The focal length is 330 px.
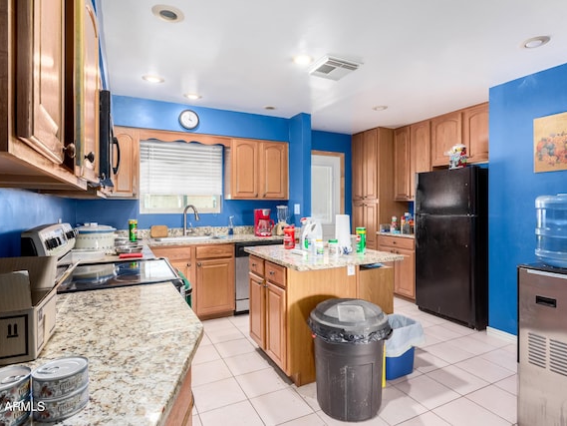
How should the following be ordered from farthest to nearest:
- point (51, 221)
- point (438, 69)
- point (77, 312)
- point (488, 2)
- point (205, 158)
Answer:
point (205, 158)
point (438, 69)
point (51, 221)
point (488, 2)
point (77, 312)

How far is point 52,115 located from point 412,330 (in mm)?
2438

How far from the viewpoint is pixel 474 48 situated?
8.12 ft

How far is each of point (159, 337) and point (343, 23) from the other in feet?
7.10

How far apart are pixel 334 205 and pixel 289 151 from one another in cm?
148

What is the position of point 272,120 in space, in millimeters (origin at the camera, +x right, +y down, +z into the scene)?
(-147, -1272, 4494)

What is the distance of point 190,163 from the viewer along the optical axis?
172 inches

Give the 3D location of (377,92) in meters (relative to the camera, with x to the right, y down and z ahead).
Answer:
(1.02, -1.30, 3.51)

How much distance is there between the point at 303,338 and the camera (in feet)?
7.62

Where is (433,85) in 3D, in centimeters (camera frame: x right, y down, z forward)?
(152, -129, 326)

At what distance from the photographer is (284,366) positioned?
7.72 ft

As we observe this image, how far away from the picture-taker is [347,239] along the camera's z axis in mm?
2599

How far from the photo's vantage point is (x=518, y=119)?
9.84 feet

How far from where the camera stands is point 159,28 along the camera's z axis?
7.46 ft

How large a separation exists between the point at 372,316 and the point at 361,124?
362cm

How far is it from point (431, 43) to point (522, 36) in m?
0.60

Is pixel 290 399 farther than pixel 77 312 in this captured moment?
Yes

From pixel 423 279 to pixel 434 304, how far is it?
31 centimetres

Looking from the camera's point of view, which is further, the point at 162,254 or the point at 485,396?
the point at 162,254

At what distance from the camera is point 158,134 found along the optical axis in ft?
12.8

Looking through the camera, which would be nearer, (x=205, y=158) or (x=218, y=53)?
(x=218, y=53)

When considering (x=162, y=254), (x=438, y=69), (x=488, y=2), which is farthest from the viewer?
(x=162, y=254)

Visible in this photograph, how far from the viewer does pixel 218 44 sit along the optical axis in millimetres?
2495
